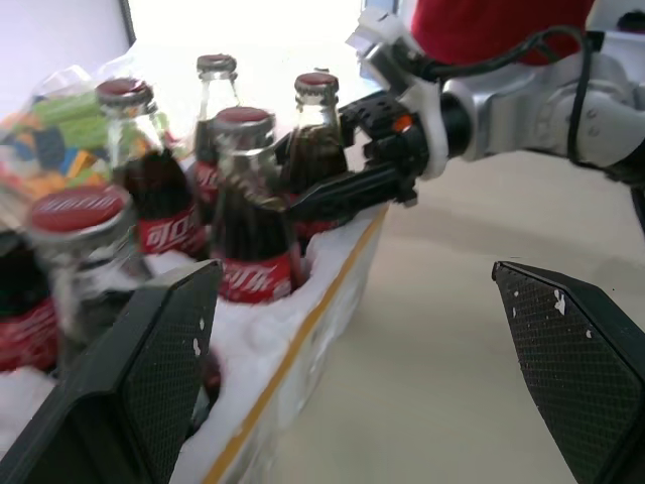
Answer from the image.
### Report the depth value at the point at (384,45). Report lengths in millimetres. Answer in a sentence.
The point at (384,45) is at a depth of 245 millimetres.

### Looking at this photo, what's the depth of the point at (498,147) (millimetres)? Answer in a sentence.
The estimated depth of the point at (498,147) from the camera is 278 millimetres.

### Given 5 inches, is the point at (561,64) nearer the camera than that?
no

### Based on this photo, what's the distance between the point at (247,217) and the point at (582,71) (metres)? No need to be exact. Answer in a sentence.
Measured point to point, the point at (247,217) and the point at (582,71) are 0.23 metres apart.

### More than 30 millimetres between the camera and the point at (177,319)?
yes

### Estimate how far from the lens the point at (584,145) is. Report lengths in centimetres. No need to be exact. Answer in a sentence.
Relative to the camera, the point at (584,145) sits at a depth of 26 centimetres.

